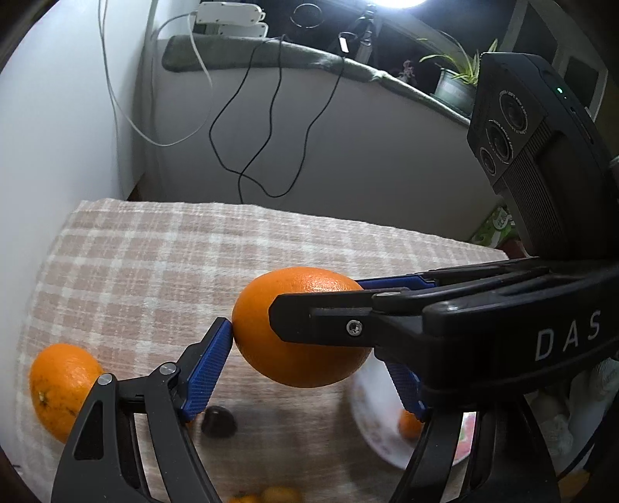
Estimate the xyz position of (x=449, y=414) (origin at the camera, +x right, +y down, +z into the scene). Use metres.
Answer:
(0.042, 0.046, 0.048)

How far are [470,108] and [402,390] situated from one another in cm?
73.2

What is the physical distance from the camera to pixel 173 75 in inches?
11.74

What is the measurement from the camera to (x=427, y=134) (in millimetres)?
476

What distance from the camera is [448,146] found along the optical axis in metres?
0.51

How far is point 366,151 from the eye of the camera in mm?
506

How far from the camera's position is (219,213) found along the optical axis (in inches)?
9.75

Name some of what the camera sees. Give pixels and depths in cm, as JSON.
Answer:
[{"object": "small dark fruit", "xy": [219, 421], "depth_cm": 11.7}, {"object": "flowered plate", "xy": [371, 417], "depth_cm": 13.3}]

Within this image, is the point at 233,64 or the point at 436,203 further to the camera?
the point at 436,203

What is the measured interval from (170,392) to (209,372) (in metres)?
0.02

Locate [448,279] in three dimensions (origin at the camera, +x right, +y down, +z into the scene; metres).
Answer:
(0.073, 0.011, 0.105)

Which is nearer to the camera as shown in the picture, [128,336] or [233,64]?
[128,336]

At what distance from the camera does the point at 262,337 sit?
9.9 cm

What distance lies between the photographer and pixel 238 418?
0.13 meters

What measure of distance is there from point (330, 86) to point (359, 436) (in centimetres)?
52.1

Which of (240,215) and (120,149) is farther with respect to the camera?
(120,149)

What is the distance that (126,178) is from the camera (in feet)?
1.20
